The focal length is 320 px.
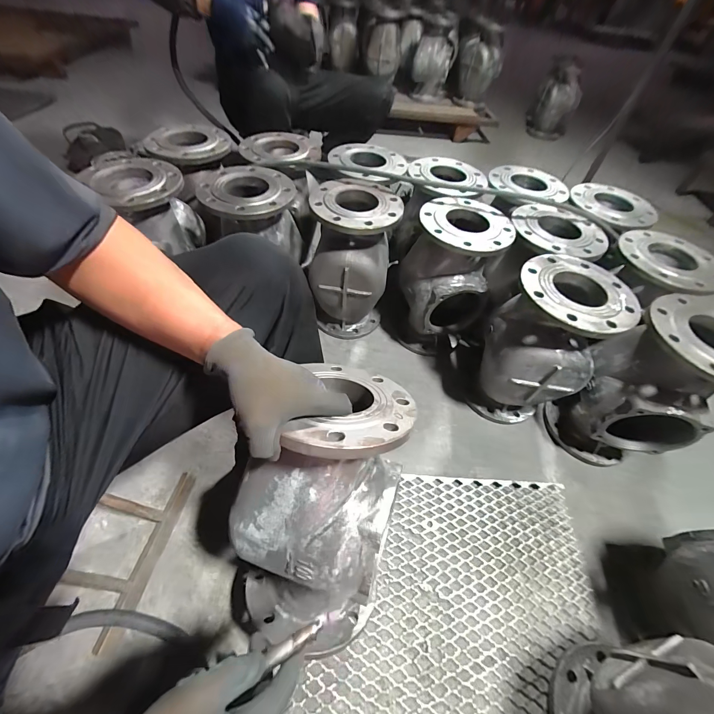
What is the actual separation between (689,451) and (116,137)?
2251 millimetres

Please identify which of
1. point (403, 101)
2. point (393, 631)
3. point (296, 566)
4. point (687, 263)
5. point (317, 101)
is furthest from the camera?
point (403, 101)

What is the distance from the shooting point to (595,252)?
2.251ft

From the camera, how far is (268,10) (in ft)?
3.252

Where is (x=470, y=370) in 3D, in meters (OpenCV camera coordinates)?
(0.327, 0.040, 0.918)

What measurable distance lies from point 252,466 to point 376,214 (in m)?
0.566

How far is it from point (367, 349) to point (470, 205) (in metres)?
0.453

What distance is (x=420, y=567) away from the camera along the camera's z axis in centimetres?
62.1

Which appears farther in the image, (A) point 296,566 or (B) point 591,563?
(B) point 591,563

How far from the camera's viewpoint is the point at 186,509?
0.659 m

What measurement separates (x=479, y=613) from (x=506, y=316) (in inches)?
23.11

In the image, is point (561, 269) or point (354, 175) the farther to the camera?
point (354, 175)

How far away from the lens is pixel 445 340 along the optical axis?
3.134ft

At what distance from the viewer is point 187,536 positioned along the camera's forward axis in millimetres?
631

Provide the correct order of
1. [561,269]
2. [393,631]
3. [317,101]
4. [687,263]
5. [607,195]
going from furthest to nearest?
[317,101] → [607,195] → [687,263] → [561,269] → [393,631]

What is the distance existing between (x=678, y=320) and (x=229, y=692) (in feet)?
2.715

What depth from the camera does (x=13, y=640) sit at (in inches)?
10.56

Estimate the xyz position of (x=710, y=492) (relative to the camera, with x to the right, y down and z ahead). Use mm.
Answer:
(863, 330, 778)

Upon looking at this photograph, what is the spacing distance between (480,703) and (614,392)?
1.981ft

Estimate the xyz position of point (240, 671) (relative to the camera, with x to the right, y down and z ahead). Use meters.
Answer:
(-0.107, 0.287, 0.292)

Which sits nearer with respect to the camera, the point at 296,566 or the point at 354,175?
the point at 296,566

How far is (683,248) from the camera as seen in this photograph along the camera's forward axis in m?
0.714

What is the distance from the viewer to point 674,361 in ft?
1.902
